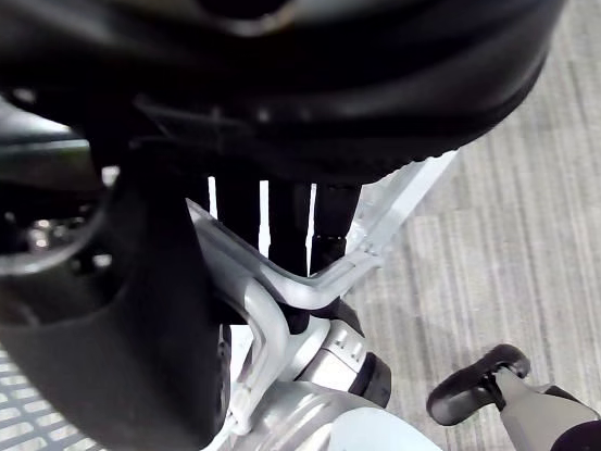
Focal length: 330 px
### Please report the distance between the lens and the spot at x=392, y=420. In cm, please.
15.6 cm.

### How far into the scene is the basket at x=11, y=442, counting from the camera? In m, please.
0.192 m.

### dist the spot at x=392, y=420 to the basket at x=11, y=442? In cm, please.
22.6 cm.

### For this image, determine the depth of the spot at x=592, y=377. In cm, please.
59.1 cm.

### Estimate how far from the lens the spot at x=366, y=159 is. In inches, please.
2.6 in.

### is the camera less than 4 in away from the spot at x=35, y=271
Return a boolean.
True

